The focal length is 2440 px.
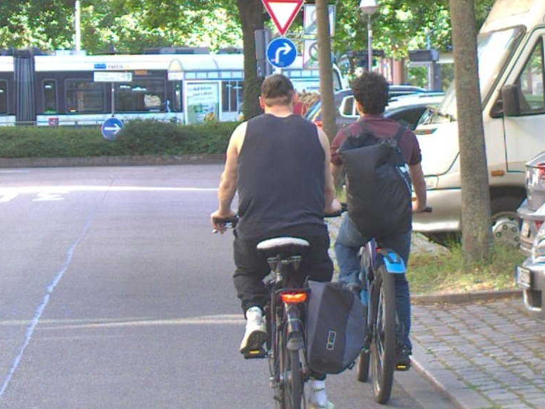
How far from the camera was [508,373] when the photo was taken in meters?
14.6

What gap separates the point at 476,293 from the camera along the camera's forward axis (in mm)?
19594

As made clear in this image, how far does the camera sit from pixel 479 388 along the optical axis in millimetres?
14039

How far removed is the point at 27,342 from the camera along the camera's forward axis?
1707 centimetres

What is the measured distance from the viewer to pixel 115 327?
18213 mm

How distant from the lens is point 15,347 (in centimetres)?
1655
